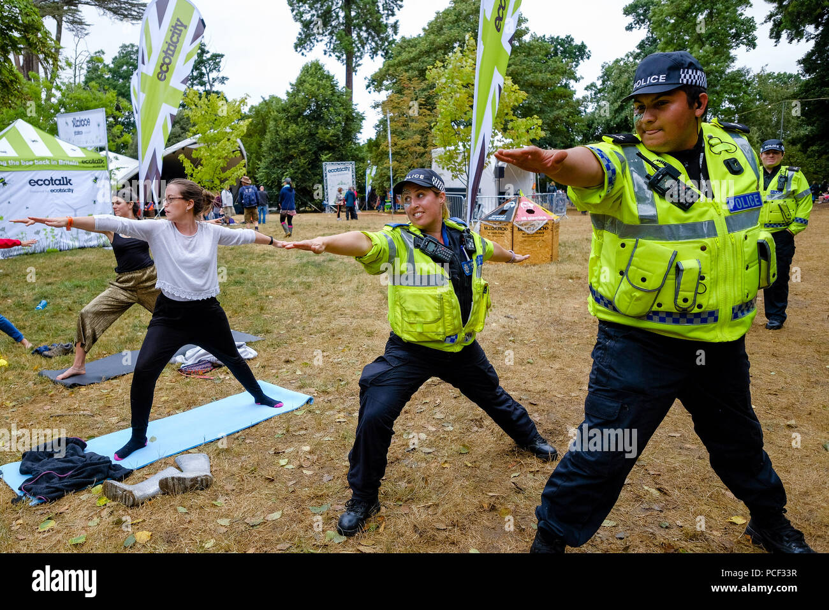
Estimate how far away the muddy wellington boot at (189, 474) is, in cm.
384.8
